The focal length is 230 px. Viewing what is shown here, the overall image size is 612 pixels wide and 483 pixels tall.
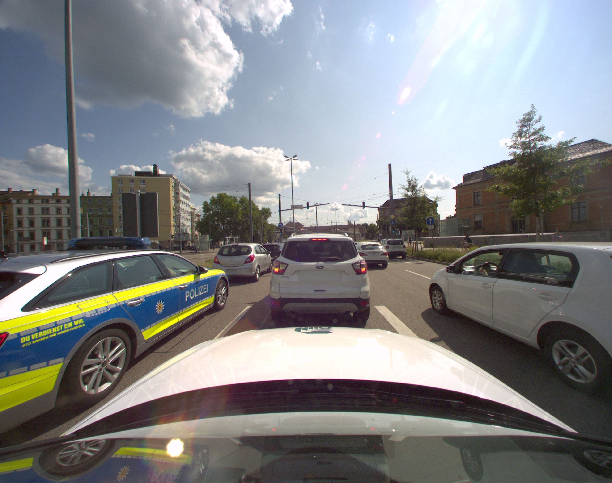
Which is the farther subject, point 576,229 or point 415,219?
point 576,229

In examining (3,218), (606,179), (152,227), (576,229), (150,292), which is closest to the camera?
(150,292)

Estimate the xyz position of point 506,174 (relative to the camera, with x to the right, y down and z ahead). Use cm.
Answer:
(765, -252, 895)

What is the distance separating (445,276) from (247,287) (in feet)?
19.0

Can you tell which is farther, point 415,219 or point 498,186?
point 415,219

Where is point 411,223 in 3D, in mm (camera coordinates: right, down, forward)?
(8935, -1451, 20166)

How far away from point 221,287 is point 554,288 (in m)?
5.38

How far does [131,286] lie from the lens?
2817 millimetres

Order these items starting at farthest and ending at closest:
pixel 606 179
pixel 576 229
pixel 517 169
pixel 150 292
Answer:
1. pixel 576 229
2. pixel 606 179
3. pixel 517 169
4. pixel 150 292

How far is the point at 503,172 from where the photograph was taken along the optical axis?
356 inches

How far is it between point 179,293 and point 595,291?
16.3ft

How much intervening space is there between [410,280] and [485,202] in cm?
4324

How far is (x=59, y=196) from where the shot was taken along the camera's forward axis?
64.7 m

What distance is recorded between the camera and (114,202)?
67952 millimetres

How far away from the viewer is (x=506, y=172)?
29.0 feet

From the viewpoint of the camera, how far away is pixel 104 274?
252 centimetres

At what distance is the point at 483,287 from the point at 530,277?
0.61 meters

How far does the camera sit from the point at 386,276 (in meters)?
9.74

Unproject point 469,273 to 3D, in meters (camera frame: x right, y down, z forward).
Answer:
(2.75, 0.57, 3.95)

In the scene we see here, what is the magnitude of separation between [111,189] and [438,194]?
85.6 metres

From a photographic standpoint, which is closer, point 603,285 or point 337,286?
point 603,285

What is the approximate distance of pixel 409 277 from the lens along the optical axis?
9.39 m

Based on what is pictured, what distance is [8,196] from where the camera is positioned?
6572 cm
